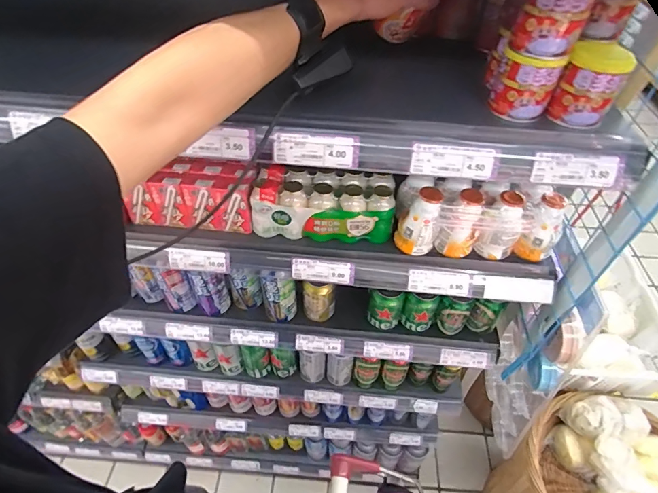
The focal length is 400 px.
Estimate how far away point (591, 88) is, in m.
0.417
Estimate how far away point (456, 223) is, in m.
0.552
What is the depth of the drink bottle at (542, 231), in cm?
58.0
